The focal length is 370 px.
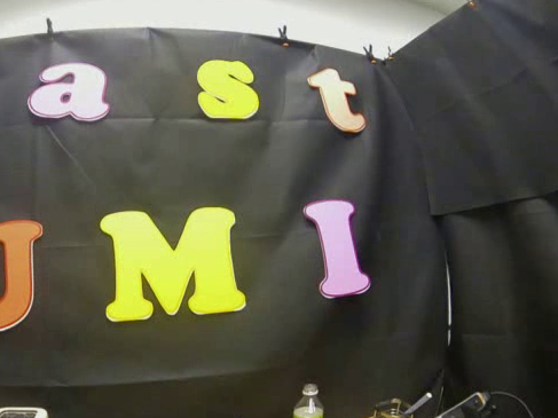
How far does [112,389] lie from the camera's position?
0.682 meters

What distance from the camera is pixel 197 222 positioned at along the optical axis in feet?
3.012

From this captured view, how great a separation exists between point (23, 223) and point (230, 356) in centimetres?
64.4

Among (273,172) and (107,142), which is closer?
(107,142)

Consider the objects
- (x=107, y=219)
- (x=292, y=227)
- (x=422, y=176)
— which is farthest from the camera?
(x=422, y=176)

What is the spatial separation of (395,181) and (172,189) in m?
0.708

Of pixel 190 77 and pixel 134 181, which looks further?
pixel 190 77

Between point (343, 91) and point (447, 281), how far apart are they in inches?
30.57

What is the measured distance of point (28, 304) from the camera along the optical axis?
66.4cm

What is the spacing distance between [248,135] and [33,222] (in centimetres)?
65.3

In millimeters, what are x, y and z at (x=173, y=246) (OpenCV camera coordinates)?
(-262, 106, 882)

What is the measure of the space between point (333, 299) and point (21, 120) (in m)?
1.027

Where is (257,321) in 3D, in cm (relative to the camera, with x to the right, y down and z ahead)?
(-4.5, 31.9, 89.2)

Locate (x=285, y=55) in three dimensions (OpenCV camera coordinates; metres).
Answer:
(0.075, -0.627, 1.240)

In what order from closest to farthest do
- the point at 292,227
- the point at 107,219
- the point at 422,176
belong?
the point at 107,219 < the point at 292,227 < the point at 422,176

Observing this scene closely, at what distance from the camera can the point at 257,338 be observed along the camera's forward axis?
2.873ft

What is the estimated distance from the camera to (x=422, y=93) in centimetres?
122.1

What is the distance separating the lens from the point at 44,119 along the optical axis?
2.725ft

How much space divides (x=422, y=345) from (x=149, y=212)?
2.999 ft

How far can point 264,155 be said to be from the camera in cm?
106.2

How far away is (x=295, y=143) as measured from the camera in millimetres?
1098

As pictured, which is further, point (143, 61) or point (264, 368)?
point (143, 61)

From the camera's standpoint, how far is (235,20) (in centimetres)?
132.6
